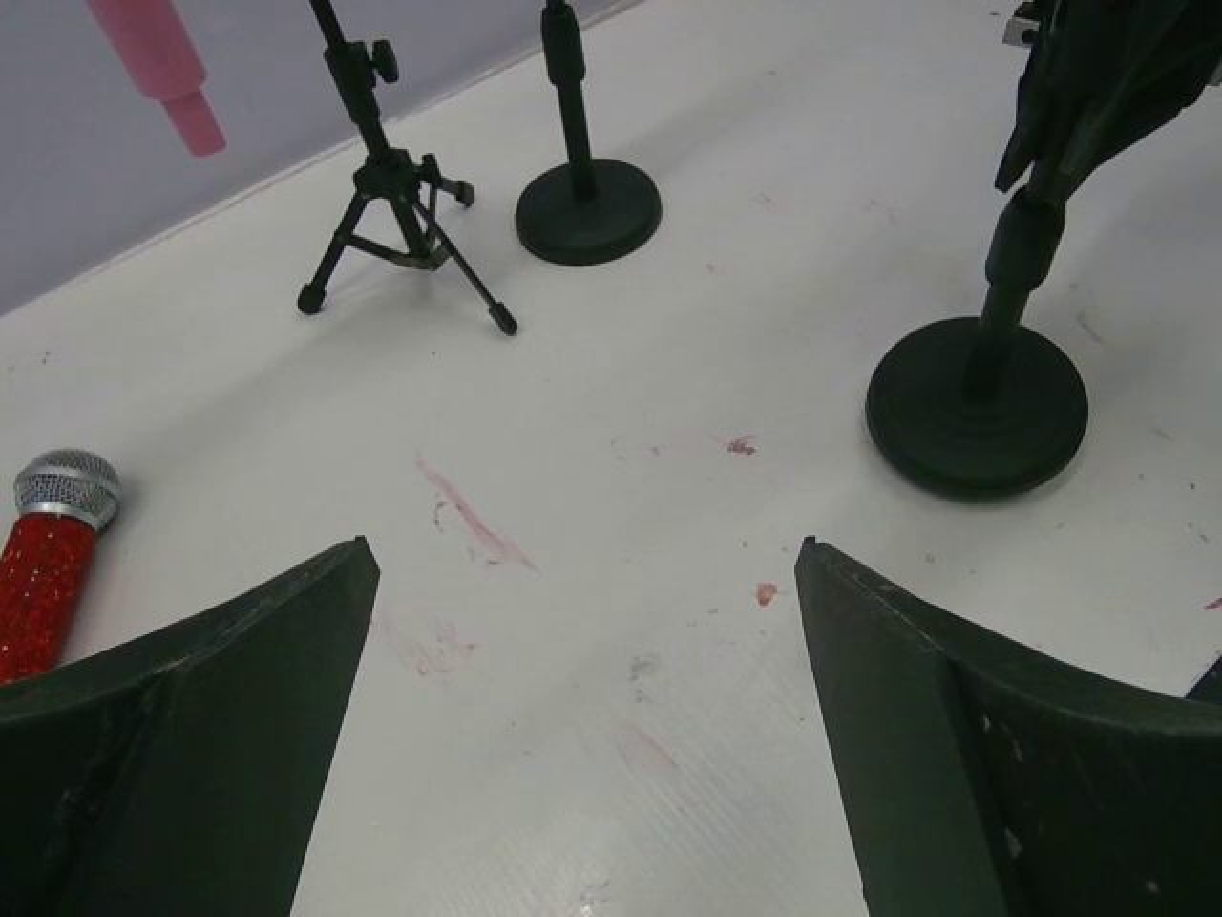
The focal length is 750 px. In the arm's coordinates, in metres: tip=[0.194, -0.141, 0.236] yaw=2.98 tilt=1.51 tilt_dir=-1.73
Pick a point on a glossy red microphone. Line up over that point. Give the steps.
Glossy red microphone: pixel (65, 491)
Going straight down, the gripper lands at: (657, 808)
Gap right in the image ≈ -0.322 m
Gap up in the image ≈ 0.161 m
Image right, in the arm's axes = (cos(yaw), sin(yaw)) = (cos(2.98), sin(2.98)) = (-0.987, 0.161)
Image up, in the arm's axes = (-sin(yaw), cos(yaw)) = (-0.161, -0.987)
Move = gap right × image right + gap up × image up = -0.322 × (-0.987, 0.161) + 0.161 × (-0.161, -0.987) = (0.292, -0.211) m
New position = tip + move = (0.194, -0.141) + (0.292, -0.211) = (0.486, -0.352) m
Distance to move = √(0.292² + (-0.211)²) = 0.360 m
Lined up already (within 0.02 m)? 0.360 ≥ 0.02, so no
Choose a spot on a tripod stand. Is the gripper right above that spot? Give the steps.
Tripod stand: pixel (392, 180)
Going straight down, the gripper lands at: (657, 808)
Gap right in the image ≈ -0.147 m
Gap up in the image ≈ 0.349 m
Image right, in the arm's axes = (cos(yaw), sin(yaw)) = (cos(2.98), sin(2.98)) = (-0.987, 0.161)
Image up, in the arm's axes = (-sin(yaw), cos(yaw)) = (-0.161, -0.987)
Move = gap right × image right + gap up × image up = -0.147 × (-0.987, 0.161) + 0.349 × (-0.161, -0.987) = (0.089, -0.368) m
New position = tip + move = (0.194, -0.141) + (0.089, -0.368) = (0.283, -0.509) m
Distance to move = √(0.089² + (-0.368)²) = 0.379 m
Lined up (within 0.02 m)? 0.379 ≥ 0.02, so no
